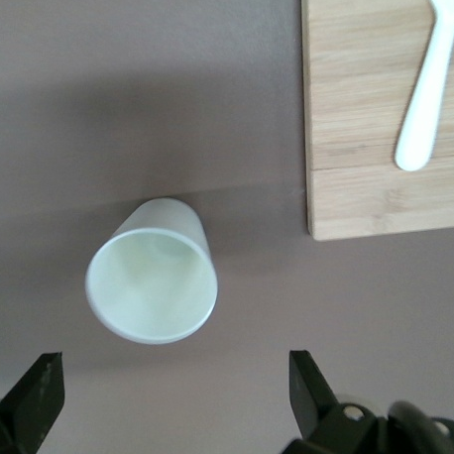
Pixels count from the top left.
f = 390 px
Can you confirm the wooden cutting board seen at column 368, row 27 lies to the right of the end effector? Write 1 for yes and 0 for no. 1
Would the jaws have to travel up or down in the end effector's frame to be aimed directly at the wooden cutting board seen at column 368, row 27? up
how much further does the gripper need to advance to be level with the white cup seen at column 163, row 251 about 0.13 metres
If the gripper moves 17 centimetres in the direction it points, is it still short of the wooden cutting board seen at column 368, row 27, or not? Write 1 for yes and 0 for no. 0
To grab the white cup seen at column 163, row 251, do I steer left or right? left
